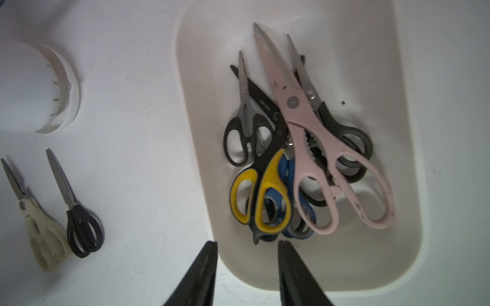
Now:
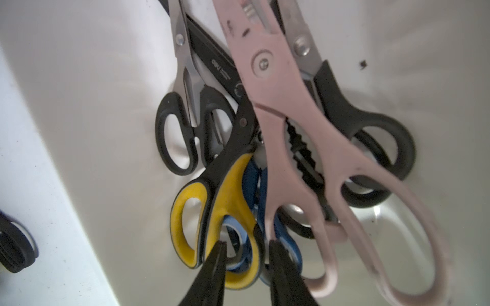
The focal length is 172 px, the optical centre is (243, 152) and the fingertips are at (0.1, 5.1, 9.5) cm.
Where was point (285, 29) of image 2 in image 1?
[302, 86]
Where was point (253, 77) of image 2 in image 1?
[287, 108]
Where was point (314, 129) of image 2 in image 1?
[319, 133]
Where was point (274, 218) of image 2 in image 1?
[300, 183]
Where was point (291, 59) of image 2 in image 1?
[306, 100]
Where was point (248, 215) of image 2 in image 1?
[285, 184]
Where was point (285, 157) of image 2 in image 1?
[305, 149]
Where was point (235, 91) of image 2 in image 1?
[273, 116]
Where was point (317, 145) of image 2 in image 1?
[322, 141]
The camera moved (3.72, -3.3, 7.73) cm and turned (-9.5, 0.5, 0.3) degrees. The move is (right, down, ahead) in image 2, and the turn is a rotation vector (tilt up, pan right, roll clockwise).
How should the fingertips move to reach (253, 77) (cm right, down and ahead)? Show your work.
Match in image 1: (287, 108)
Lens distortion: small
With the camera's turn undone = (287, 108) rotated by (9.5, -0.5, -0.3) degrees = (288, 76)
Disparity in x = 288 - 253 = 35 px
Pixels from centre = 288 - 243 = 45 px
Depth = (focal length * move right - pixels from centre * move ahead) / disparity = (172 * 3.72 - 45 * 7.73) / 35 = (639.84 - 347.85) / 35 = 291.99 / 35 = 8.3 cm
Right of the camera ≈ 0.5 cm
Down from the camera ≈ -3.4 cm
Offset = (right, down, depth) - fingertips = (0.5, -3.4, 8.3) - (0.1, 5.1, 9.5) = (0.4, -8.5, -1.2) cm
Is that point where the fingertips would close? no
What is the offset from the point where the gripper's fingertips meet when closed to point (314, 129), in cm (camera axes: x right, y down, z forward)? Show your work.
Match in image 1: (319, 133)
Lens distortion: small
With the camera's turn undone = (319, 133) rotated by (9.5, -0.5, -0.3) degrees = (320, 103)
Disparity in y = 103 - 129 = -26 px
Pixels from centre = 103 - 152 = -49 px
Depth = (focal length * move down - pixels from centre * move ahead) / disparity = (172 * (-3.3) - (-49) * 7.73) / (-26) = (-567.6 - (-378.77)) / (-26) = -188.83 / (-26) = 7.3 cm
Right of the camera = (x - centre x) * depth / focal length = (314 - 243) * 7.3 / 172 = 3.0 cm
Down from the camera = (y - centre y) * depth / focal length = (129 - 152) * 7.3 / 172 = -1.0 cm
Offset = (right, down, depth) - fingertips = (3.0, -1.0, 7.3) - (0.1, 5.1, 9.5) = (2.9, -6.1, -2.2) cm
Is that point where the fingertips would close? no
